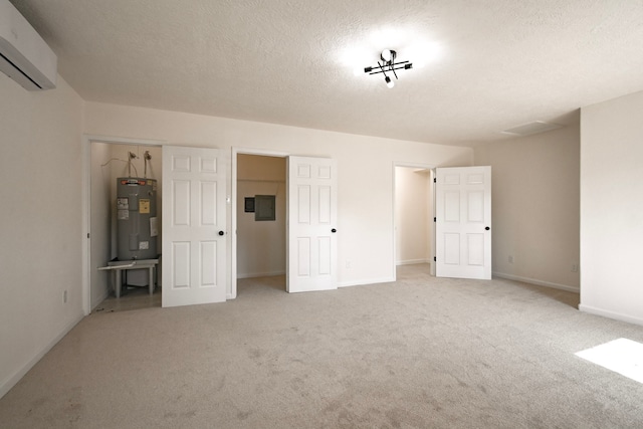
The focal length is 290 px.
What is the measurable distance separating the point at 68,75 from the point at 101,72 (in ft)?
1.20

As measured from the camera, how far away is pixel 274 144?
425 centimetres

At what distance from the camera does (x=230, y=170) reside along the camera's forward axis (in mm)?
4008

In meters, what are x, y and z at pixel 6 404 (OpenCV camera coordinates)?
(-1.96, 1.18, 1.80)

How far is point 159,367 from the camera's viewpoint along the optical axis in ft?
7.34

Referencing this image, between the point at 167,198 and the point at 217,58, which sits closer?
the point at 217,58

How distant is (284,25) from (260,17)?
172 mm

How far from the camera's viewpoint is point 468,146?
5723 mm

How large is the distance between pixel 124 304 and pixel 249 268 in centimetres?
205

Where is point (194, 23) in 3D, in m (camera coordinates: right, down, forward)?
(-0.88, -1.32, 2.01)

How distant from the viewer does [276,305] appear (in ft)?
12.2

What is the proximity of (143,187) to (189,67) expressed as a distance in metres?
2.39

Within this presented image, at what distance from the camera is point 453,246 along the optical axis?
532 centimetres

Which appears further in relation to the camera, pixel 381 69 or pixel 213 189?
pixel 213 189

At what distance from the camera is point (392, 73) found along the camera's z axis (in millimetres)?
2715

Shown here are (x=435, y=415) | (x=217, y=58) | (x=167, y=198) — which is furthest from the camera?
(x=167, y=198)

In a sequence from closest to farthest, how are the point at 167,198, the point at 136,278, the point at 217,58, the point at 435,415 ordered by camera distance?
the point at 435,415 → the point at 217,58 → the point at 167,198 → the point at 136,278

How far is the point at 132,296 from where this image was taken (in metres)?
4.09

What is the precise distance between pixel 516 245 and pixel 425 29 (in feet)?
14.8

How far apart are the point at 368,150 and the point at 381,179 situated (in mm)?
543

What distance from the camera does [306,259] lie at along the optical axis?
4395 millimetres

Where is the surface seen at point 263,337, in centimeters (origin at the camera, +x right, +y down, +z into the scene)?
(-55, 117, 278)

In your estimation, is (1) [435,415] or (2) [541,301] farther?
(2) [541,301]
